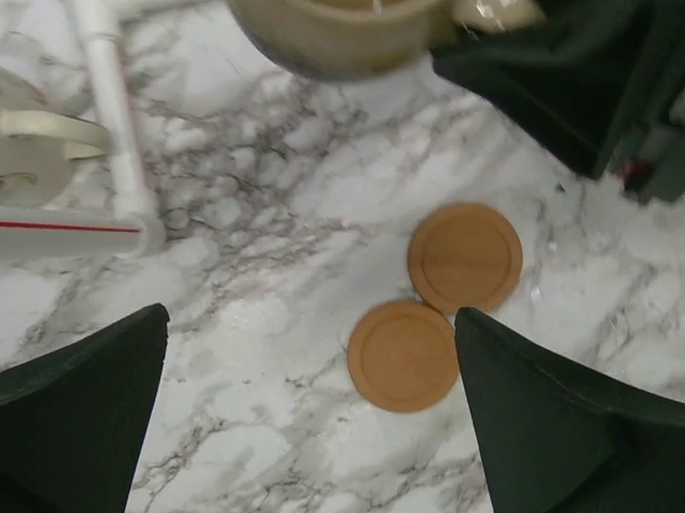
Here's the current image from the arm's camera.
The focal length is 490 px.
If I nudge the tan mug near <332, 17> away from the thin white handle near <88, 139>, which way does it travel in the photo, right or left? Right
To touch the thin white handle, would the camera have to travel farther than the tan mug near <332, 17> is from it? Yes
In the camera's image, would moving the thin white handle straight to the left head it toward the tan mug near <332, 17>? No
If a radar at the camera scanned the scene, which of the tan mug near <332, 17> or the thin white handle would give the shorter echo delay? The tan mug
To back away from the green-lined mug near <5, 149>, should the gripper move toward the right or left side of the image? Right
